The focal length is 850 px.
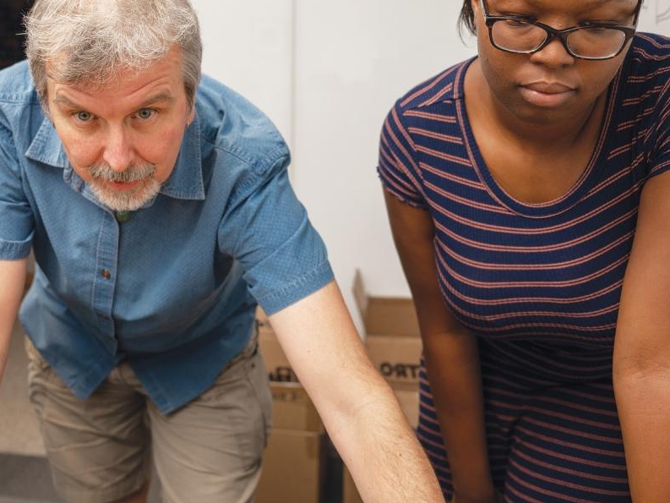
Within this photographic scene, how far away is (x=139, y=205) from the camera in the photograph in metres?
1.02

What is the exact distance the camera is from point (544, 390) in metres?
1.21

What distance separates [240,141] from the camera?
1.11 meters

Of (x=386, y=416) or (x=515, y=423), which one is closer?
(x=386, y=416)

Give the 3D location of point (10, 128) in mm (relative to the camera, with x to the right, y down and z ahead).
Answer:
(-430, -163, 1089)

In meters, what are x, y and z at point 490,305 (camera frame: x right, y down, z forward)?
(0.19, 0.07, 1.10)

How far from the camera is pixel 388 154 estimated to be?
114cm

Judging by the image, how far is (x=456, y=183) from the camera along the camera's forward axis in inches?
42.5

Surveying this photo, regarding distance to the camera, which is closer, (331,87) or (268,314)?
(268,314)

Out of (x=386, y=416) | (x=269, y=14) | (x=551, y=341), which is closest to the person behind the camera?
(x=386, y=416)

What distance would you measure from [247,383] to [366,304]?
1.11 meters

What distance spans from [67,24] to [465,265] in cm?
56

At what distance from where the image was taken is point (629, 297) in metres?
0.98

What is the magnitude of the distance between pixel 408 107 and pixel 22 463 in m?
2.11

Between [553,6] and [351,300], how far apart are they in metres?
1.78

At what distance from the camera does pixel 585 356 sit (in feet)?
3.74

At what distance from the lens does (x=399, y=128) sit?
1118 mm

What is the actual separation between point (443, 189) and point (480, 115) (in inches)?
4.0

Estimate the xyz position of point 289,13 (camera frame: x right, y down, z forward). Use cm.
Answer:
(-14, -71, 253)

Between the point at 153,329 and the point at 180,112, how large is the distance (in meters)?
0.40

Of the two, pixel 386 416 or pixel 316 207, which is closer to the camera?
pixel 386 416

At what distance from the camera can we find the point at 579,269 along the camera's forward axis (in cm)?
105

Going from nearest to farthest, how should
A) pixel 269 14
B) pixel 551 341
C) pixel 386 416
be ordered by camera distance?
pixel 386 416 → pixel 551 341 → pixel 269 14
